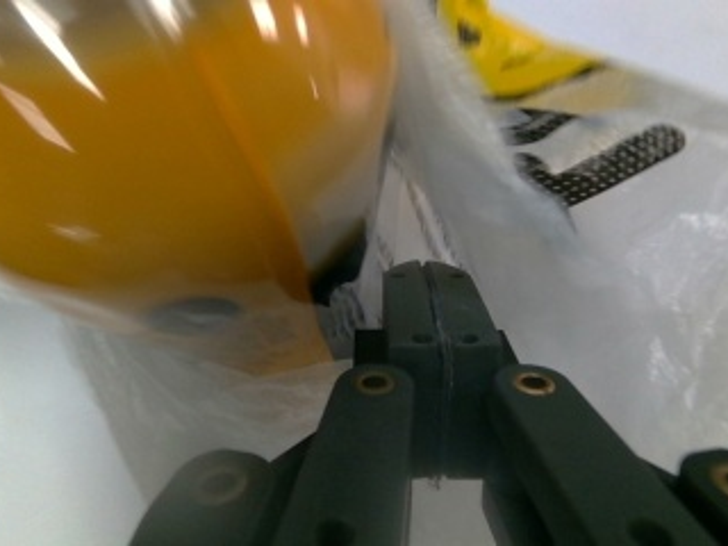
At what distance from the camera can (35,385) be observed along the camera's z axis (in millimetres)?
171

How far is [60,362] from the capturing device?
174mm

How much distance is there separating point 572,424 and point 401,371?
0.025 metres

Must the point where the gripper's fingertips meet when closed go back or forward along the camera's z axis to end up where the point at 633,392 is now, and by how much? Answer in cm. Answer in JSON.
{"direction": "forward", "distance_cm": 5.4}

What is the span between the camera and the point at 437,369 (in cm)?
8.0

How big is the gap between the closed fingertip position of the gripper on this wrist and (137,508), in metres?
0.112

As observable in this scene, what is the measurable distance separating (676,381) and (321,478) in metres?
0.163

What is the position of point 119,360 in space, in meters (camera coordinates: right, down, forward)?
(-0.085, 0.030, 0.174)

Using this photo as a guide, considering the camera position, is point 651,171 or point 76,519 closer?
point 76,519

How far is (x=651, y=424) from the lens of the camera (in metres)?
0.162

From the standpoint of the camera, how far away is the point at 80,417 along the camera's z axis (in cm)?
16.5

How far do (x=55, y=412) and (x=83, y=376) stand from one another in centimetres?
1.4

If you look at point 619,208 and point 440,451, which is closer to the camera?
point 440,451

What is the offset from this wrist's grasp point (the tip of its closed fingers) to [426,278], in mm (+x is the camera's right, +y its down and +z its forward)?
(2, -5, 2)

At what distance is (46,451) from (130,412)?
28 millimetres

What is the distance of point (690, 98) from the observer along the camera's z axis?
0.210 metres

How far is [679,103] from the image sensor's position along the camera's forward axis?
20.9 centimetres

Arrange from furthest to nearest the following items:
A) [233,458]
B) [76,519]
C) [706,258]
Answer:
[706,258], [76,519], [233,458]

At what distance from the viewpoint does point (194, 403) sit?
16.7 cm

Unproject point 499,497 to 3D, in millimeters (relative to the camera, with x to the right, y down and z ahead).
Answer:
(20, 33, 71)

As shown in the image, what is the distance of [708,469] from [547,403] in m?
0.019

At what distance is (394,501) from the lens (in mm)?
50

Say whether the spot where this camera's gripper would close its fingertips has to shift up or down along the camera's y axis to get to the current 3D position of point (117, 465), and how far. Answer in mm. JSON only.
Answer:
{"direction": "down", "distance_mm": 54}

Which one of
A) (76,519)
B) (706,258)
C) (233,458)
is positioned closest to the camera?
(233,458)

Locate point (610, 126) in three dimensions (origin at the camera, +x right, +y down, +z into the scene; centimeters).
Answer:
(10.3, -6.1, 20.3)

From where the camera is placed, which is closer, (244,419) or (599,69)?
(244,419)

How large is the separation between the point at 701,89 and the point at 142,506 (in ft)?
0.893
